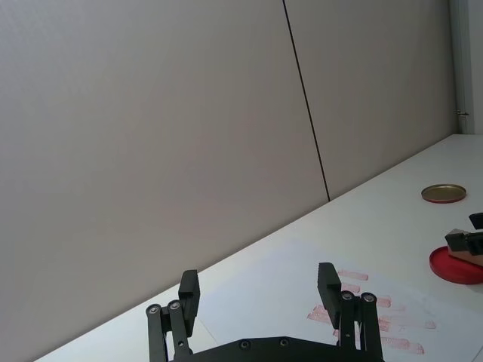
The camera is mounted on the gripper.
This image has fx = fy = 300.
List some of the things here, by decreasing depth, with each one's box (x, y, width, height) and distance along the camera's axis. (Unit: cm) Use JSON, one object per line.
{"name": "gold jar lid", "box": [421, 184, 45, 20], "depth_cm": 52.2}
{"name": "white paper sheet", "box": [198, 241, 285, 121], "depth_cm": 39.5}
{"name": "red round lid", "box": [429, 247, 54, 37], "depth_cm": 34.6}

